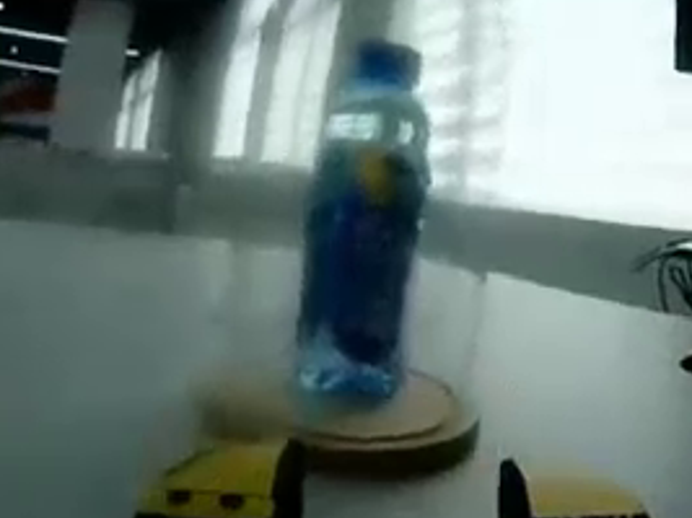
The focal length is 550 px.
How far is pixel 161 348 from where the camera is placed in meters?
0.42

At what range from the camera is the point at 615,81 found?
4.712 ft

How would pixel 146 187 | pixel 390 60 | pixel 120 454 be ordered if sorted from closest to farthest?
pixel 120 454 → pixel 390 60 → pixel 146 187

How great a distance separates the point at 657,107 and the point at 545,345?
109.7cm

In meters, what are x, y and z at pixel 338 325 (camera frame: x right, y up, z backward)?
(-0.005, -0.038, -0.315)

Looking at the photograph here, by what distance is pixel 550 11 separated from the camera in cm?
165.7

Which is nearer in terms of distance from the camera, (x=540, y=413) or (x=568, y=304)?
(x=540, y=413)

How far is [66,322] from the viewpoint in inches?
17.42

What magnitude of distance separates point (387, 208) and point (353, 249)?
0.098 ft

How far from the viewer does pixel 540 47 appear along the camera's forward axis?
1.70m

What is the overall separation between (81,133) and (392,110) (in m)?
5.03

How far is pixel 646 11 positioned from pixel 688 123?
388 mm

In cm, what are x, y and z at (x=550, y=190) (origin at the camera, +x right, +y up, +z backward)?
(64.4, 21.5, -164.5)

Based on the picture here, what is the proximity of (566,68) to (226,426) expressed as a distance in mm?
1681

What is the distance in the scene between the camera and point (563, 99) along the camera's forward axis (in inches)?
63.29

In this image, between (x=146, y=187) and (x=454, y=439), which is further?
(x=146, y=187)

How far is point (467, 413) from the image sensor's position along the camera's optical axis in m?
0.32

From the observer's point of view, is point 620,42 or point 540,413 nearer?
point 540,413

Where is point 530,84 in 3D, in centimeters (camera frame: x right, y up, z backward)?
(62.2, 59.9, -174.1)

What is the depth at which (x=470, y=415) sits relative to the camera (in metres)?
0.32

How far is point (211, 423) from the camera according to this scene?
30.1cm

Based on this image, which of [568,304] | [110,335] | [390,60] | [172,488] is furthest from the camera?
[568,304]

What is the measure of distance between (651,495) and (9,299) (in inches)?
21.68
